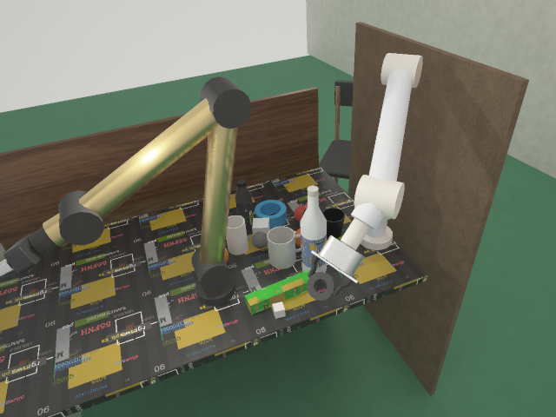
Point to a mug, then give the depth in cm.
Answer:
(283, 251), 123.7 cm

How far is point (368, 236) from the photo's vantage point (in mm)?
1324

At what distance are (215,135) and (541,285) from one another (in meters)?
2.050

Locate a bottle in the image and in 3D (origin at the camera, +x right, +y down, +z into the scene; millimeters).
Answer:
(313, 231), at (98, 64, 1134)

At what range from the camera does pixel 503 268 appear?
2.269 meters

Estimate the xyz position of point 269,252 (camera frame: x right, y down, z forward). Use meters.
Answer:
(-0.026, 0.137, 1.270)

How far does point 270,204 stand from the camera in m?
1.496

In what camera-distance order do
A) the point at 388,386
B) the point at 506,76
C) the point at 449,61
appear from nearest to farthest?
the point at 506,76 < the point at 449,61 < the point at 388,386

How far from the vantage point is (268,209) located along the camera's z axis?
150.8 centimetres

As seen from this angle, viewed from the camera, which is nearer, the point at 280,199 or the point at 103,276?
the point at 103,276

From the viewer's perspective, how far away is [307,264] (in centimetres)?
122.0

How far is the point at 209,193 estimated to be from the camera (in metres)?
1.006

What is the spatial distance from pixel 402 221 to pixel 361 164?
32.1cm

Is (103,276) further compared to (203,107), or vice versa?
(103,276)

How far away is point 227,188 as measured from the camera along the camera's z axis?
1008 mm

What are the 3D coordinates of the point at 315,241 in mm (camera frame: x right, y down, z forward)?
(108, 95, 1157)

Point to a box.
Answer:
(277, 292)

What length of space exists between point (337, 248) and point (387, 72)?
0.524 metres

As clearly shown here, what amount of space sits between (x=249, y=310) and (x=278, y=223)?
37.9 centimetres

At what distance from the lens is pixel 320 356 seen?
6.226ft
